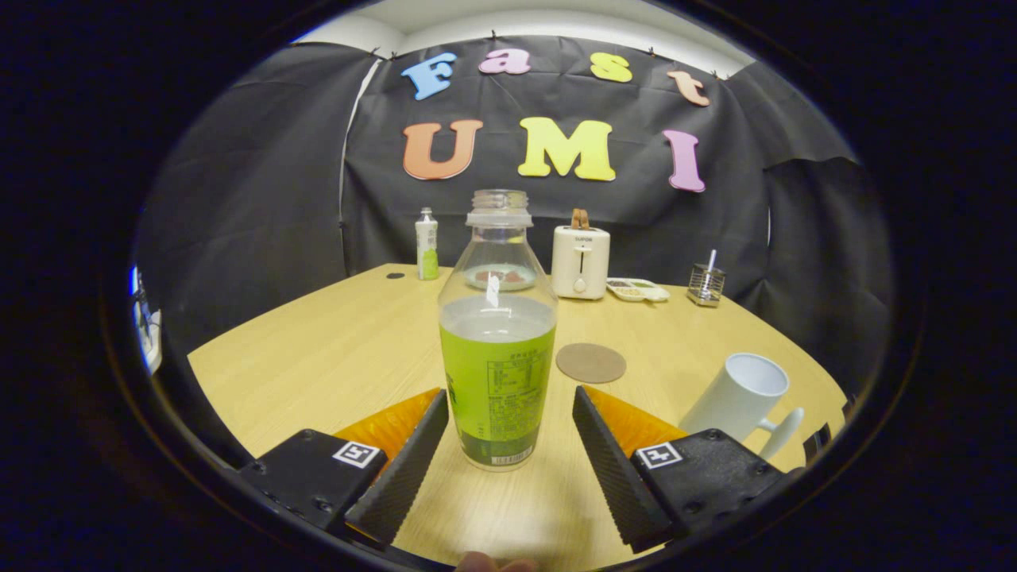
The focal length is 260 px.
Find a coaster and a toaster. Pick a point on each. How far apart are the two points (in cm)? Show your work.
Coaster: at (589, 362), depth ≈ 28.9 cm
Toaster: at (580, 260), depth ≈ 48.6 cm
Difference across the image ≈ 17.0 cm
Depth difference = 48.6 - 28.9 = 19.7 cm
Distance = √(difference across the image² + depth difference²) = √(17.0² + 19.7²) = 26.0 cm
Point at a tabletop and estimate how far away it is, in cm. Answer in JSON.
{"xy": [334, 357], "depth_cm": 26.0}
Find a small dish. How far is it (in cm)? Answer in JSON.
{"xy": [637, 289], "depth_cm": 56.0}
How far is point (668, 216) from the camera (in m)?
0.738
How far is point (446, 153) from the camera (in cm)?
76.1
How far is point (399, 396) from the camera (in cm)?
21.4
